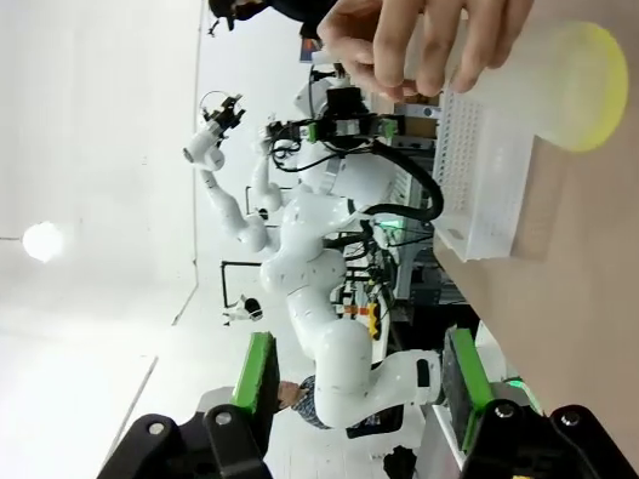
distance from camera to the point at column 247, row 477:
82 millimetres.
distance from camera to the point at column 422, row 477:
1137 millimetres.
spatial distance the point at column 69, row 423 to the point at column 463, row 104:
3365 millimetres.
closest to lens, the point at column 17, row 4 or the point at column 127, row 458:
The point at column 127, row 458.
